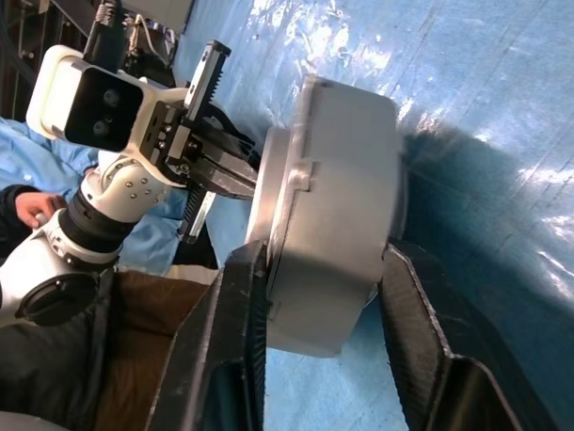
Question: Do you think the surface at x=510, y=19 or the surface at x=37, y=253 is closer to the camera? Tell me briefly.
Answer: The surface at x=510, y=19 is closer.

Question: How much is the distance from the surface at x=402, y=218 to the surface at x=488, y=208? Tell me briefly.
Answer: That's roughly 3.3 centimeters.

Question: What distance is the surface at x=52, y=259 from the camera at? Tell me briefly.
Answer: Its depth is about 30.3 centimeters.

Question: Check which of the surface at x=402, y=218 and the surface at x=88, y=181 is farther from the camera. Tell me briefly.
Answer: I'd go with the surface at x=88, y=181.

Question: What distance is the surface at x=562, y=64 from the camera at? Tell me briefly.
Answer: It's 9.7 centimeters away.

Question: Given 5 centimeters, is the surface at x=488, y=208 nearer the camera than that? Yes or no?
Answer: no

